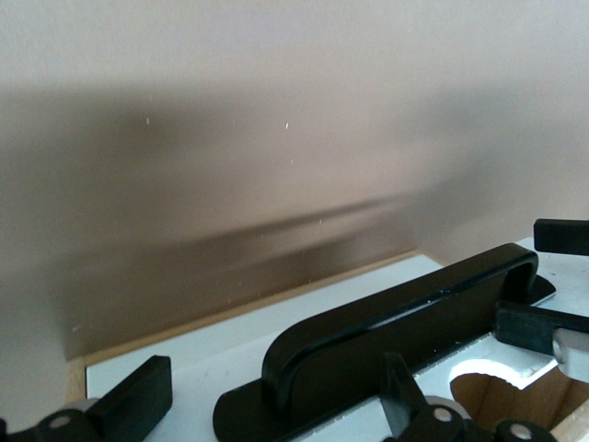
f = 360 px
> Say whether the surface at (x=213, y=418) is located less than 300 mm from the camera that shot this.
yes
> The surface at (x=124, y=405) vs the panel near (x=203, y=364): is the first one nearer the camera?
yes
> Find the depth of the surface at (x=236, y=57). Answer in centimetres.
The surface at (x=236, y=57) sits about 22.7 cm away.
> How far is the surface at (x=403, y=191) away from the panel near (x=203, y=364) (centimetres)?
It's about 25.7 cm.
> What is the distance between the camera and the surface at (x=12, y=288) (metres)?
Maybe 0.213 m.
